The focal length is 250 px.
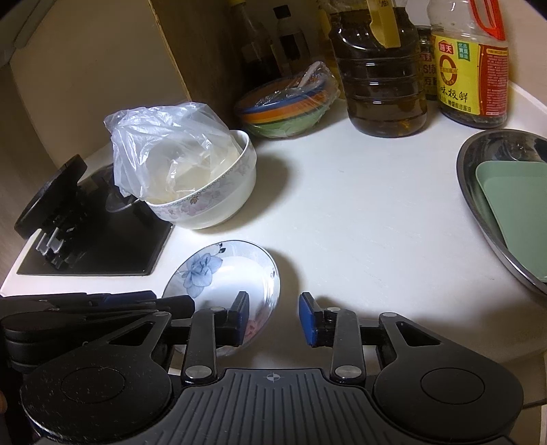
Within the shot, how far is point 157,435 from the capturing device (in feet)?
0.112

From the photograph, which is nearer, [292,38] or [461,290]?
[461,290]

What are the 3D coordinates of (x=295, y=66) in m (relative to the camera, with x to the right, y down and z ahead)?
(0.050, -0.324, 0.417)

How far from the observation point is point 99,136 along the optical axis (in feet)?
2.380

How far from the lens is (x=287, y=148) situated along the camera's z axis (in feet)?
1.098

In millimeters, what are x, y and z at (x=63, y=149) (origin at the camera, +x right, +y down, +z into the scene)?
(-831, -348, 753)

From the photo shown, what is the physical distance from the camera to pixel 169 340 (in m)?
0.082

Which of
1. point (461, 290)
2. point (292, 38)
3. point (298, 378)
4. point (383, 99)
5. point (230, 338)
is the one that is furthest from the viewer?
point (292, 38)

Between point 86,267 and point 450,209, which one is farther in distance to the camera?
point 86,267

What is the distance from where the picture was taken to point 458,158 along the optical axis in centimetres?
17.0

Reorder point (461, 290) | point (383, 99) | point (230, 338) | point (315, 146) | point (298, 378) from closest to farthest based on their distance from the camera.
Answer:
1. point (298, 378)
2. point (230, 338)
3. point (461, 290)
4. point (383, 99)
5. point (315, 146)

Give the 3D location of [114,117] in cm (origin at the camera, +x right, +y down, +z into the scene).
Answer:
(-18.5, -14.2, 24.6)

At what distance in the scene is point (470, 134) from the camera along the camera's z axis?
0.766 ft

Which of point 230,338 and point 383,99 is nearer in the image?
point 230,338

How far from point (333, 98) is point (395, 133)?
0.349 feet

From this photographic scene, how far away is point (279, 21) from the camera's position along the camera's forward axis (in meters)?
0.369

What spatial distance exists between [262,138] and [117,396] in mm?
385

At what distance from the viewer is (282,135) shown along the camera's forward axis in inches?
13.55

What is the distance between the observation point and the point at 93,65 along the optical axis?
51.8 cm

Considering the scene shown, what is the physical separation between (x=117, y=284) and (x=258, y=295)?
20.9 centimetres

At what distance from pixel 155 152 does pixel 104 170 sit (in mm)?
550

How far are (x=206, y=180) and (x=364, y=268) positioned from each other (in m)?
0.153

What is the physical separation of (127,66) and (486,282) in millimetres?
864
